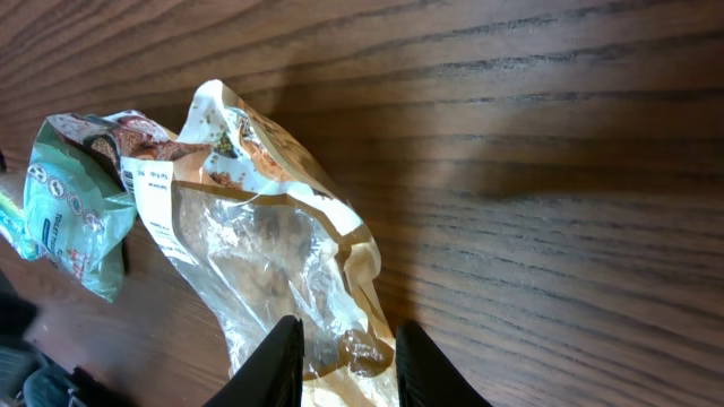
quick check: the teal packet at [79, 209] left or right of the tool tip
left
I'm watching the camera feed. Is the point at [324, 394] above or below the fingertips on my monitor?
below
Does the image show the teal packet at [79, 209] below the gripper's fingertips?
no
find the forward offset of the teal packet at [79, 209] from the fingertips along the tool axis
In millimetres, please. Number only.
118
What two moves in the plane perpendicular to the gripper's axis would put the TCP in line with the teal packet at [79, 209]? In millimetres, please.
164 to the left; 21 down
